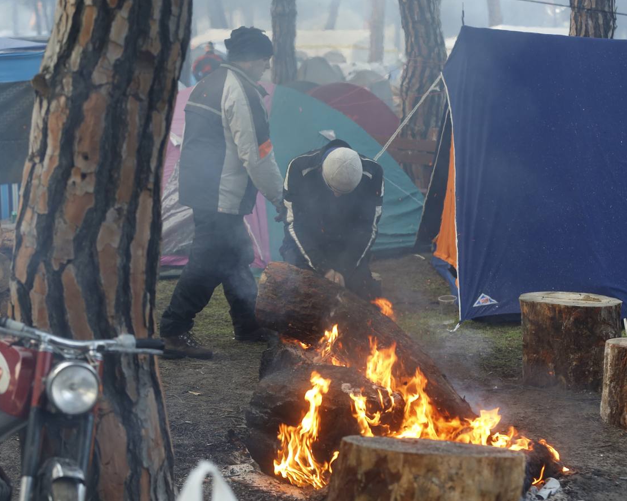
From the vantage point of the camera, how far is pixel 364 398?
11.3 ft

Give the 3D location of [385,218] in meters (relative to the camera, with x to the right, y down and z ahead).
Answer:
(0.96, -0.43, 9.54)

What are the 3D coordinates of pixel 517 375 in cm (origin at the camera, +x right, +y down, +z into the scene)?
(150, 92, 525)

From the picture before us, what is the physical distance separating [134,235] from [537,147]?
15.7 feet

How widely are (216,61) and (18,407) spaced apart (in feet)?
29.3

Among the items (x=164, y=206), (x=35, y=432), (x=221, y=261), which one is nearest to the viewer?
(x=35, y=432)

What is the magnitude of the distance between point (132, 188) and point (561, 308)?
11.2 ft

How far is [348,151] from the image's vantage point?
553cm

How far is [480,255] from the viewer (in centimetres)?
641

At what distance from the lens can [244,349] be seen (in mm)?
5922

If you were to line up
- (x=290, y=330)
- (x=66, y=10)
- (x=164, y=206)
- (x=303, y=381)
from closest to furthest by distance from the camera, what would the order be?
(x=66, y=10) → (x=303, y=381) → (x=290, y=330) → (x=164, y=206)

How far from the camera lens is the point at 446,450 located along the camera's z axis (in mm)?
2704

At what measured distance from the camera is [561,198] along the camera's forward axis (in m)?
6.39

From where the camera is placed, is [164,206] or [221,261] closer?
[221,261]

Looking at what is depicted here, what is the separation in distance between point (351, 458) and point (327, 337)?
173 centimetres

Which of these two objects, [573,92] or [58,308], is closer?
[58,308]

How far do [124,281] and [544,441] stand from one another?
8.20ft

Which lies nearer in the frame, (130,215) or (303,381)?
(130,215)

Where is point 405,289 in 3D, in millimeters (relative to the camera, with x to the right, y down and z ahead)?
(1037, 440, 8014)

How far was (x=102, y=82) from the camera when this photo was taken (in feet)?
7.60

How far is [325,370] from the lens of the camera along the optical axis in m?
3.68

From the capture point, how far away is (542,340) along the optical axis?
497 cm

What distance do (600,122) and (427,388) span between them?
3765 millimetres
